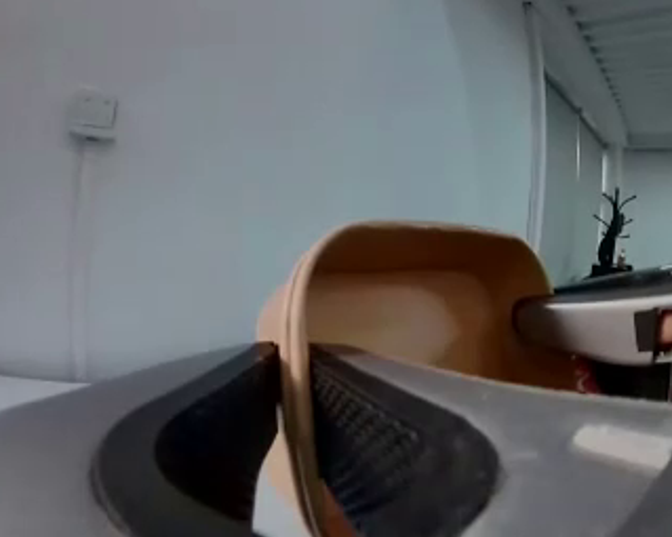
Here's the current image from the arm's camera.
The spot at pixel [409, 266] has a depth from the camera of 6.5 inches.
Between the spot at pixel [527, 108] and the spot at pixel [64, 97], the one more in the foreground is the spot at pixel [64, 97].
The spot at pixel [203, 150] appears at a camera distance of 21.3 inches.
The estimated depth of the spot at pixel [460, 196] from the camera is 44.0 inches.
